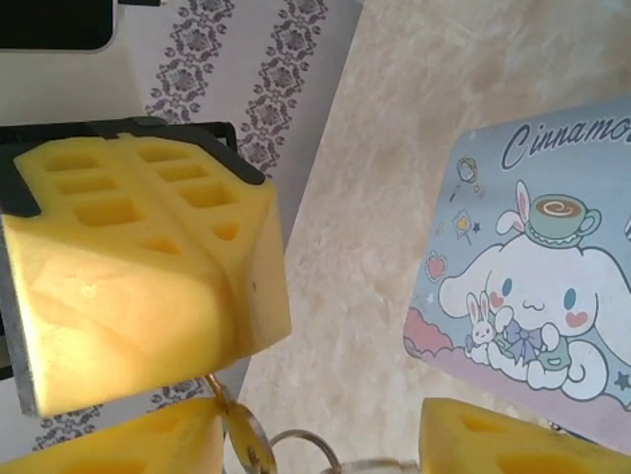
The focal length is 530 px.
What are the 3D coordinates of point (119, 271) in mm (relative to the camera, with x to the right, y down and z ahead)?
(-29, 5, 79)

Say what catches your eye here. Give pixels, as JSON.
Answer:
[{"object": "small metal key", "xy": [240, 431]}]

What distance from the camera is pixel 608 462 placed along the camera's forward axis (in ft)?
0.22

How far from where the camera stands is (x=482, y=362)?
23.4 centimetres

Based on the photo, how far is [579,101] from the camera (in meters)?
0.33

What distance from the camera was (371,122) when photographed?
1.985 ft

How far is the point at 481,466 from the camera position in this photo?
2.64 inches

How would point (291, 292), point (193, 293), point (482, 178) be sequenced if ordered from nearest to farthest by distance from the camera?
point (193, 293) → point (482, 178) → point (291, 292)

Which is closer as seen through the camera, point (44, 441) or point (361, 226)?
point (361, 226)

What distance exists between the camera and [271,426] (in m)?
0.61

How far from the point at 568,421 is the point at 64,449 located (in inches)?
6.85

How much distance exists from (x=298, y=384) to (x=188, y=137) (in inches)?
19.33

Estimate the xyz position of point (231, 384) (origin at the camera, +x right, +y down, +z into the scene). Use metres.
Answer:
(-0.126, 0.221, 0.795)

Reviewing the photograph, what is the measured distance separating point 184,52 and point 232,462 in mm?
558

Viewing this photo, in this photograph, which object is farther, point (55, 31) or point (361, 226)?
point (361, 226)

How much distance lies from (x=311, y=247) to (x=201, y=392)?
29.9 cm

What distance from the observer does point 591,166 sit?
20.8 cm

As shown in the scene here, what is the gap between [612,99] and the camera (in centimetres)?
20.8
